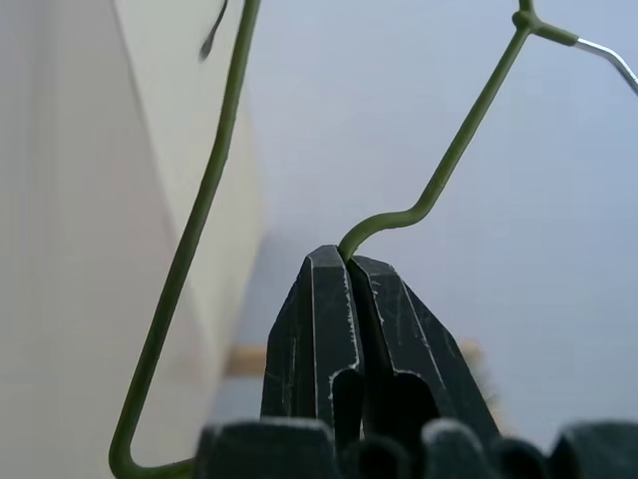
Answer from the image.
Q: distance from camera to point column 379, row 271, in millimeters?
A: Approximately 78 millimeters.
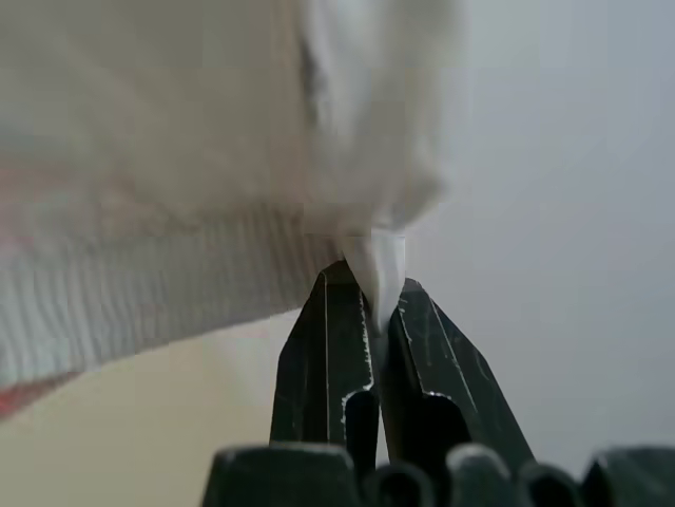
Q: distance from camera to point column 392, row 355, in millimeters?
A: Approximately 68 millimeters.
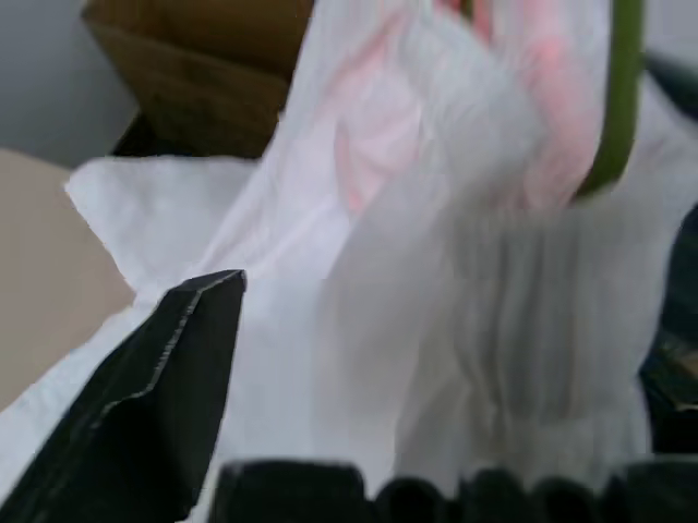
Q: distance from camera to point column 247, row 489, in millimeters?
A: Approximately 48 millimeters.
